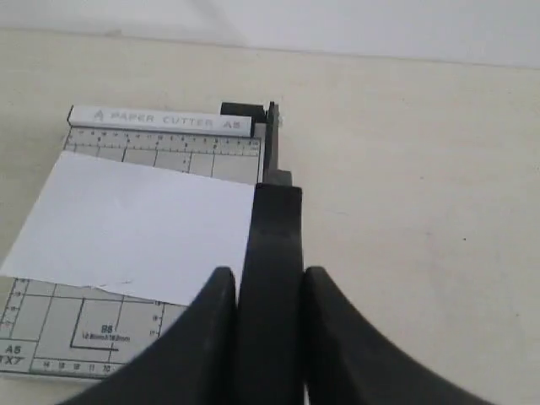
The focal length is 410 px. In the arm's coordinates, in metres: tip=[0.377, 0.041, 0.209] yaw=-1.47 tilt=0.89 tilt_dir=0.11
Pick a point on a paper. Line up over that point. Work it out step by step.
Paper: pixel (121, 228)
Spot straight below the gripper: (266, 295)
Gap right in the picture: about -0.113 m
Gap up in the picture: about 0.103 m
Picture right, in the arm's axes = (cos(yaw), sin(yaw)) = (cos(-1.47), sin(-1.47)) = (0.101, -0.995)
Picture up, in the arm's axes = (-sin(yaw), cos(yaw)) = (0.995, 0.101)
Move = gap right * picture right + gap up * picture up = -0.113 * (0.101, -0.995) + 0.103 * (0.995, 0.101) = (0.091, 0.123) m
New position = tip + move = (0.377, 0.041) + (0.091, 0.123) = (0.468, 0.164) m
Distance to move = sqrt(0.091^2 + 0.123^2) = 0.153 m
Lined up before moving (within 0.02 m)? 0.153 >= 0.02, so no
